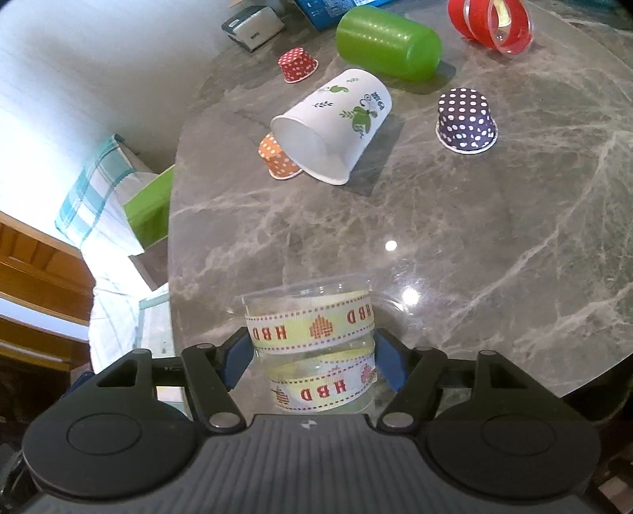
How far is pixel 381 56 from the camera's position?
8.27 inches

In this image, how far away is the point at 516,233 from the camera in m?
0.154

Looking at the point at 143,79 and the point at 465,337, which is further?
the point at 143,79

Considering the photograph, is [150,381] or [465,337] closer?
[150,381]

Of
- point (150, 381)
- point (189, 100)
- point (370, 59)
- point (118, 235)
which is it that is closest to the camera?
point (150, 381)

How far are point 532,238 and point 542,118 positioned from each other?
111 millimetres

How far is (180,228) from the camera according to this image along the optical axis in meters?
0.332

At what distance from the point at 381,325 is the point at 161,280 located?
479 mm

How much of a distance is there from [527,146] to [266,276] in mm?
232

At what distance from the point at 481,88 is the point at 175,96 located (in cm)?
71.0

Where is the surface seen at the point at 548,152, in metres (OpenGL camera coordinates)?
(0.172, 0.080, -0.153)

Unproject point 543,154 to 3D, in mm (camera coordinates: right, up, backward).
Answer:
(168, 79, -155)

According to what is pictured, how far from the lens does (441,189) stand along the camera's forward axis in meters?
0.189

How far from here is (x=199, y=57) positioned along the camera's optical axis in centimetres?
54.3

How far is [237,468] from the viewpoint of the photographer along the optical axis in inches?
1.63

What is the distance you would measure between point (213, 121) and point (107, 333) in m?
0.834

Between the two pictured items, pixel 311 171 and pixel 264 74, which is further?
pixel 264 74

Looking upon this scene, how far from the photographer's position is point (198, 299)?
0.272 m

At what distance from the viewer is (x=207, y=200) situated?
32.2 centimetres

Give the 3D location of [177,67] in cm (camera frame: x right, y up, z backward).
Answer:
(-32.9, 47.4, -54.8)

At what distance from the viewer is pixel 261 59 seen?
41.4 centimetres

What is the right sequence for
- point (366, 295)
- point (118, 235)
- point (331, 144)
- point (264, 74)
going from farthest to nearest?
point (118, 235), point (264, 74), point (331, 144), point (366, 295)

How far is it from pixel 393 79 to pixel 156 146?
73.5cm
